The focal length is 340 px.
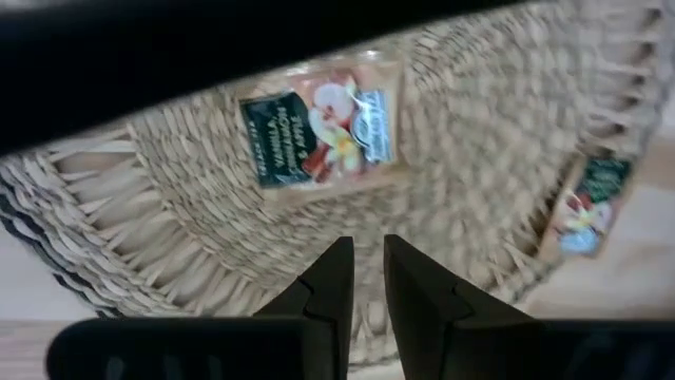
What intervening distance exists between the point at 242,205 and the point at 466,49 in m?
0.137

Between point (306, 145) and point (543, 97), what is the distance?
0.445 feet

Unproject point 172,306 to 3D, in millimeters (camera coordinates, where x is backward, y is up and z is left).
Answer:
(-188, -63, 93)

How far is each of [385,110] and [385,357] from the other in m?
0.180

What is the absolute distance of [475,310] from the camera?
0.199 feet

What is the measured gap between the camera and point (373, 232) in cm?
20.1

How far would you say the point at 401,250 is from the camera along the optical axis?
93mm

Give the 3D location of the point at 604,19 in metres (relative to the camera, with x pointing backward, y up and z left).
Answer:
(-0.179, 0.092, -0.141)

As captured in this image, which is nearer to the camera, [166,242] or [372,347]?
[166,242]

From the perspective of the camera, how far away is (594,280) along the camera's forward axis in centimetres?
27.9

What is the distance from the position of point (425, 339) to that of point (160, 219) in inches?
5.70

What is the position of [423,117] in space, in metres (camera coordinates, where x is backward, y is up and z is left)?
(-0.178, 0.039, -0.044)

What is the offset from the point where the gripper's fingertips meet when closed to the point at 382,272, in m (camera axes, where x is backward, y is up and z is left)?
(-0.106, -0.031, -0.017)

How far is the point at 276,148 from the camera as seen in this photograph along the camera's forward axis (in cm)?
16.6

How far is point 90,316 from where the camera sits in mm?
180

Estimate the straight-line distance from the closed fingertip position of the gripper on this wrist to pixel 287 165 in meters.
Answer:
0.078

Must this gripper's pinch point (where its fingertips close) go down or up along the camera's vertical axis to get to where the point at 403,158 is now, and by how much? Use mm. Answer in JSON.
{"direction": "up", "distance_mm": 38}

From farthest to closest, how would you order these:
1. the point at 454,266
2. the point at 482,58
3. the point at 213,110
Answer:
the point at 454,266
the point at 482,58
the point at 213,110

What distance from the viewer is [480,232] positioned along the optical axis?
0.726 ft

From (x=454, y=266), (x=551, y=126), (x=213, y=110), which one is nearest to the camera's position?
(x=213, y=110)

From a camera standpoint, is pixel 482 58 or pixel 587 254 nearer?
pixel 482 58

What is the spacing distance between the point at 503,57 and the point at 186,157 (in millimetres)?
165

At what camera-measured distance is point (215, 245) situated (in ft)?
0.592

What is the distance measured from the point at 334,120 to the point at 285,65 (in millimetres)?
34

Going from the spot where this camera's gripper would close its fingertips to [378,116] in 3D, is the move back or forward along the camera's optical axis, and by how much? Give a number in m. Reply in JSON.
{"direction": "forward", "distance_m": 0.062}

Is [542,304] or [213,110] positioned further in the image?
[542,304]

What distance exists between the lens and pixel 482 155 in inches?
7.73
